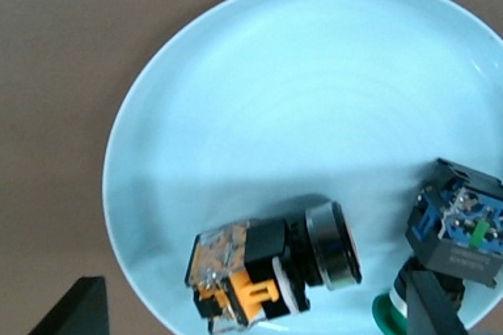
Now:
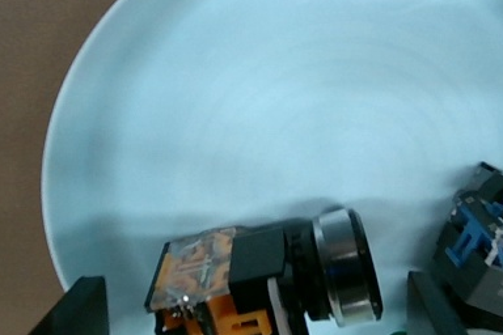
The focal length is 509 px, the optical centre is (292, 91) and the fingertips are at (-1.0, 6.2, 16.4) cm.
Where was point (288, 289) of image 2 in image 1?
[288, 264]
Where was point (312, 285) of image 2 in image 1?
[306, 260]
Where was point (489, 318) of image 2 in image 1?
[447, 279]
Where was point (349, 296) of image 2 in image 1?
[334, 266]
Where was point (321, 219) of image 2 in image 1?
[312, 211]
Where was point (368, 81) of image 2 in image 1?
[345, 102]
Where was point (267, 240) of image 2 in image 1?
[272, 229]
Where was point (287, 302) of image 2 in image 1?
[288, 274]
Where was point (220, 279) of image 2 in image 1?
[238, 260]
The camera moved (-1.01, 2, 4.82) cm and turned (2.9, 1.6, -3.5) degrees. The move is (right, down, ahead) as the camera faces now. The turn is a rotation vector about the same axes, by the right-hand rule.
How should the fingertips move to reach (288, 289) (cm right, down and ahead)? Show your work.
In image 1: (288, 264)
Lens distortion: small
With the camera's turn undone = (288, 264) rotated by (-2.9, -1.6, 3.5) degrees = (262, 292)
Disparity in x = 262 − 288 = -26 px
Pixels from centre = 262 − 292 = -30 px
Depth = (focal length × move right − pixels from centre × move ahead) / disparity = (509 × (-1.01) − (-30) × 4.82) / (-26) = (-514.09 − (-144.6)) / (-26) = -369.49 / (-26) = 14.2 cm
Right of the camera = (x − centre x) × depth / focal length = (288 − 292) × 14.2 / 509 = -0.1 cm
Down from the camera = (y − centre y) × depth / focal length = (289 − 91) × 14.2 / 509 = 5.5 cm
Offset = (right, down, depth) − fingertips = (-0.1, 5.5, 14.2) − (-1.0, 6.2, 16.4) = (0.9, -0.7, -2.2) cm
Would the fingertips close on that exact spot? yes
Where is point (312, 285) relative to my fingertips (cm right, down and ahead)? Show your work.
In image 1: (306, 260)
Lens distortion: small
With the camera's turn undone = (306, 260) rotated by (-2.9, -1.6, 3.5) degrees = (281, 289)
Disparity in x = 281 − 312 = -31 px
Pixels from centre = 281 − 292 = -11 px
Depth = (focal length × move right − pixels from centre × move ahead) / disparity = (509 × (-1.01) − (-11) × 4.82) / (-31) = (-514.09 − (-53.02)) / (-31) = -461.07 / (-31) = 14.9 cm
Right of the camera = (x − centre x) × depth / focal length = (312 − 292) × 14.9 / 509 = 0.6 cm
Down from the camera = (y − centre y) × depth / focal length = (285 − 91) × 14.9 / 509 = 5.7 cm
Offset = (right, down, depth) − fingertips = (0.6, 5.7, 14.9) − (-1.0, 6.2, 16.4) = (1.6, -0.5, -1.5) cm
Would the fingertips close on that exact spot? yes
